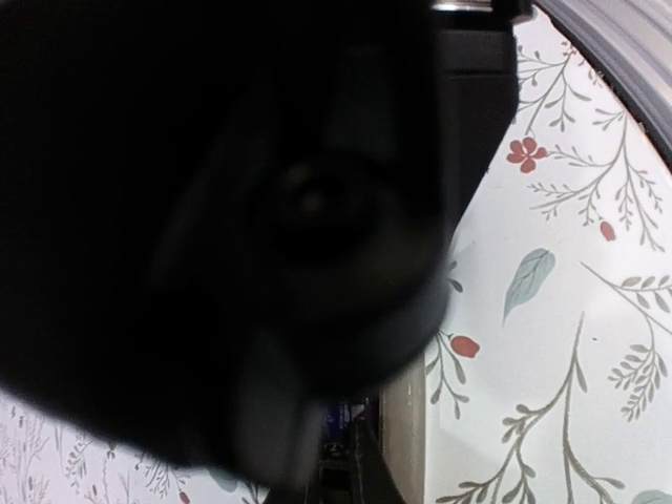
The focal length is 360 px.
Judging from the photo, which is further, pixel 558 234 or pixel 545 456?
pixel 558 234

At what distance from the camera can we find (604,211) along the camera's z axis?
0.110 metres

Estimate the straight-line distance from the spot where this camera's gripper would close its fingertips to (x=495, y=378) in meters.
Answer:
0.056

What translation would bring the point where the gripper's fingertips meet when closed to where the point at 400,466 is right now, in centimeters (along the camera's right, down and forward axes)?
(2.2, 2.0, 0.8)

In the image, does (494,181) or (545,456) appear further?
(494,181)

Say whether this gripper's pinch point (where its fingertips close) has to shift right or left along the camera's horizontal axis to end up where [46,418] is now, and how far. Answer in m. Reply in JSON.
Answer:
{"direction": "left", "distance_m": 0.253}

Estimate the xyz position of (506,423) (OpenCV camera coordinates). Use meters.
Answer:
(0.057, 0.058, 0.098)

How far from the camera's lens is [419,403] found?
0.367ft

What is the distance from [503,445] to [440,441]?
0.022 metres

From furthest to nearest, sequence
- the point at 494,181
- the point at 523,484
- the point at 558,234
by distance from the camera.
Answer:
the point at 494,181, the point at 558,234, the point at 523,484

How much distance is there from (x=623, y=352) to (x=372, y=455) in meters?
0.090

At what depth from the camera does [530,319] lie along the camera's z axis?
0.109 meters

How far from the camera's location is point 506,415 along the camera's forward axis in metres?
0.099

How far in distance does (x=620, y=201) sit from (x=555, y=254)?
3.7cm

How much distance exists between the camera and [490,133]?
7.8 centimetres

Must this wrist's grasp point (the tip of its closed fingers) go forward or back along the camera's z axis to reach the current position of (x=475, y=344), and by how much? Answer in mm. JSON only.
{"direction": "forward", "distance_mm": 21}

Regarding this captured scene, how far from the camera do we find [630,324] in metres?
0.090

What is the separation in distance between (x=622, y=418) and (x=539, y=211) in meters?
0.082

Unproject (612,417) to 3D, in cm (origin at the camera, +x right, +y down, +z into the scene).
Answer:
(8.9, 5.4, 8.1)

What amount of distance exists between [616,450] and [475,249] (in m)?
0.091

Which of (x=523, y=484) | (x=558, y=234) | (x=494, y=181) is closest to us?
(x=523, y=484)

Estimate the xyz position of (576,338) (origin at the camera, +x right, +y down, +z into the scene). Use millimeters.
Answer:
(82, 31, 98)

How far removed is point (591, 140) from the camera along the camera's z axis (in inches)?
4.84

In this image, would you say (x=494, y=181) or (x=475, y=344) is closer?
(x=475, y=344)

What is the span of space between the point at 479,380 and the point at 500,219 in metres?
0.062

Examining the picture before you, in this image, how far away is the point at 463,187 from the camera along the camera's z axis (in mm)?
90

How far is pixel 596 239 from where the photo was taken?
108 mm
